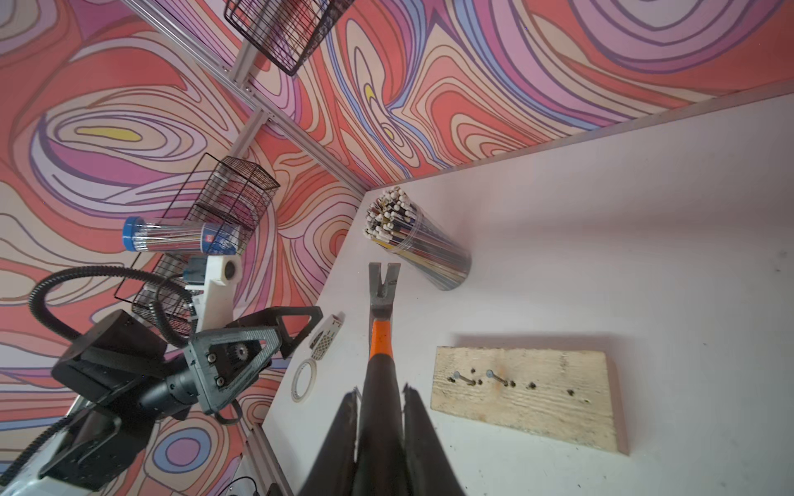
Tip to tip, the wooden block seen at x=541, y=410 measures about 198 mm.
